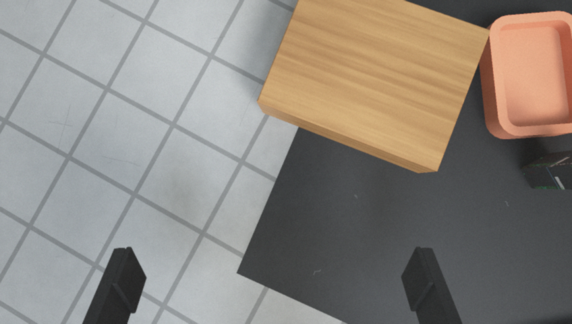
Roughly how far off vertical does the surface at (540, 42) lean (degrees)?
90°.
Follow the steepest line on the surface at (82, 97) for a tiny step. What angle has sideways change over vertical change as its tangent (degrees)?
90°.
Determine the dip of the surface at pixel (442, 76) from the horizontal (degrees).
0°.
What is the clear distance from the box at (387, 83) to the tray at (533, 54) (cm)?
0.9 centimetres.
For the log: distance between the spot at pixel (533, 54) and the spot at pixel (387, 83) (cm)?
10.2 centimetres.
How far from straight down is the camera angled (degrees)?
5°.
